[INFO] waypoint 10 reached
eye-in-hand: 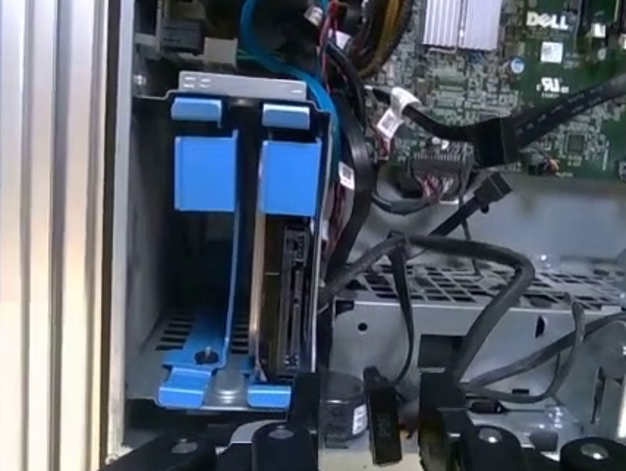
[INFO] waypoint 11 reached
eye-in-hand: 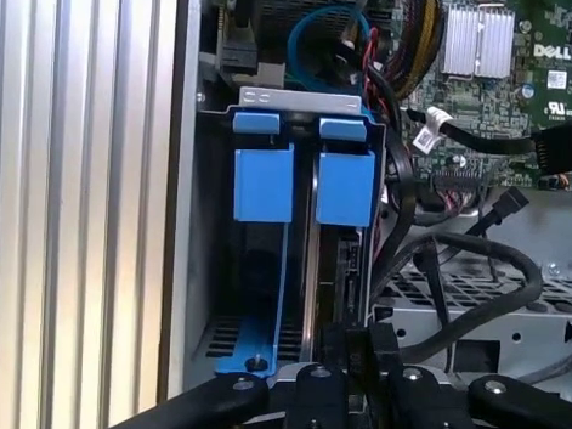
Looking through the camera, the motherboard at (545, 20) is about 29.8 cm away.
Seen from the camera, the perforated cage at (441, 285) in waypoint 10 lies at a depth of 31.8 cm.
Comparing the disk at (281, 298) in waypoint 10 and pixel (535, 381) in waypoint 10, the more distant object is pixel (535, 381) in waypoint 10.
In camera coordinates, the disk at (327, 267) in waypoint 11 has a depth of 18.3 cm.
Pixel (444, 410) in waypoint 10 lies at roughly 12.7 cm from the camera.
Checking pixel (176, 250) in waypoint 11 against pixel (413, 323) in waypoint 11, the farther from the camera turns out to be pixel (413, 323) in waypoint 11.
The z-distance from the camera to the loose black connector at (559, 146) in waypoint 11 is 13.3 cm.
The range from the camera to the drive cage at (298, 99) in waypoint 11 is 17.0 cm.
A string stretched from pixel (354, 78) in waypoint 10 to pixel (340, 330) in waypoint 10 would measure 11.7 cm.
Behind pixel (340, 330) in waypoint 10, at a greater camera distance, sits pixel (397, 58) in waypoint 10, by 5.5 cm.
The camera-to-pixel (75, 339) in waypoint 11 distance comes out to 33.7 cm.
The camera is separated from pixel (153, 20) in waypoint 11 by 31.8 cm.
